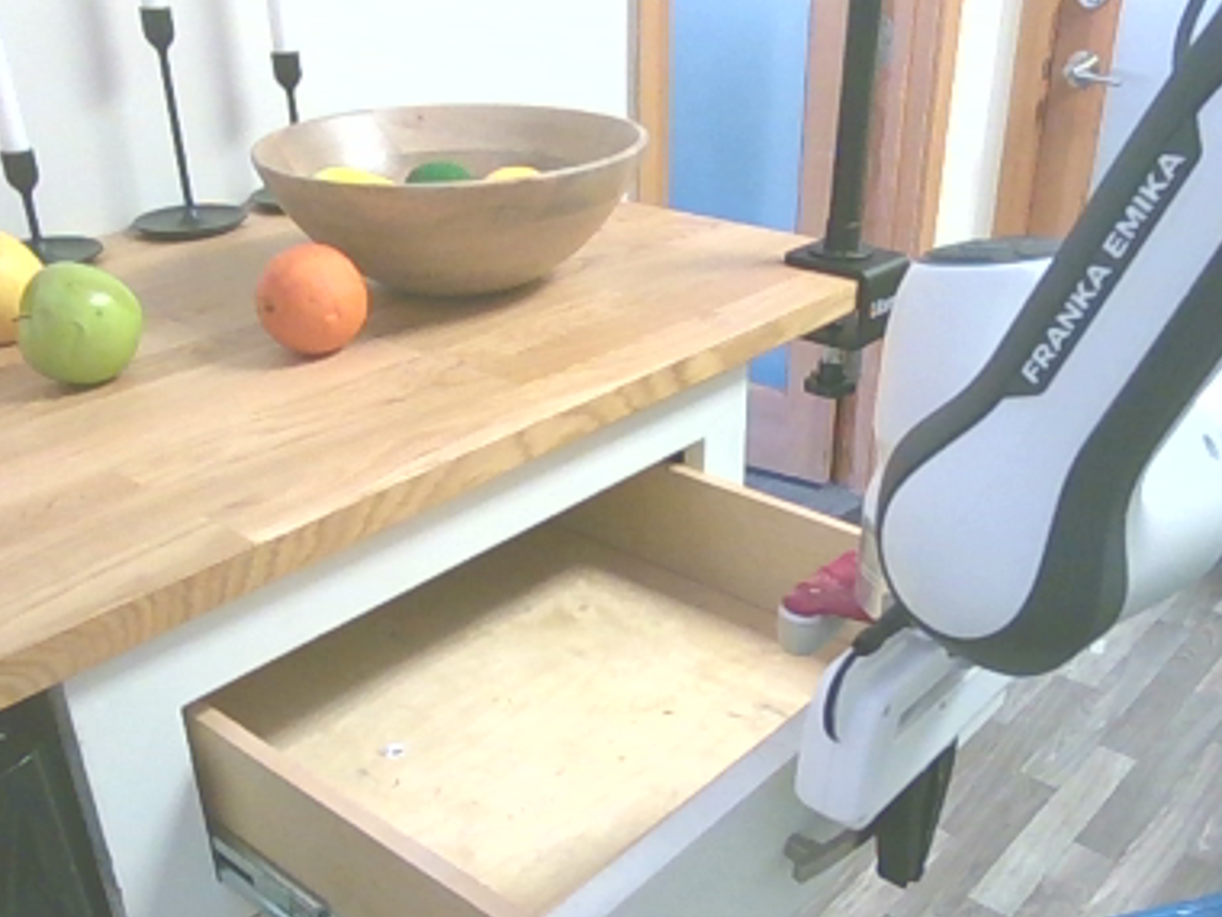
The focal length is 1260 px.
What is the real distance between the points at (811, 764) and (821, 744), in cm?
1.2
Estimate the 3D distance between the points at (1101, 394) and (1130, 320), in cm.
2.5
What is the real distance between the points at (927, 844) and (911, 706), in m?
0.126
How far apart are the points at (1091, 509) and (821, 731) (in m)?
0.191
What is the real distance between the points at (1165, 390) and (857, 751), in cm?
22.5
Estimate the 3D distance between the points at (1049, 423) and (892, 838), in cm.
31.8
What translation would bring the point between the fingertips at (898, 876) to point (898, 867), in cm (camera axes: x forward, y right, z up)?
-1.4, -0.3, 0.9
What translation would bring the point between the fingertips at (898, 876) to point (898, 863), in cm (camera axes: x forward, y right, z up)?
-1.6, -0.4, 1.1
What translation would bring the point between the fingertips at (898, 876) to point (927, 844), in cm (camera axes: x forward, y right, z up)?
-1.4, 1.2, 2.1
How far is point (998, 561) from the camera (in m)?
0.433
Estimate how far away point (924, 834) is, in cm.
67.1
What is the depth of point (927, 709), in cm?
60.2
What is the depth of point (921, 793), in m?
0.648
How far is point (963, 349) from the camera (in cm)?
52.3
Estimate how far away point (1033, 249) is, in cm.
51.6
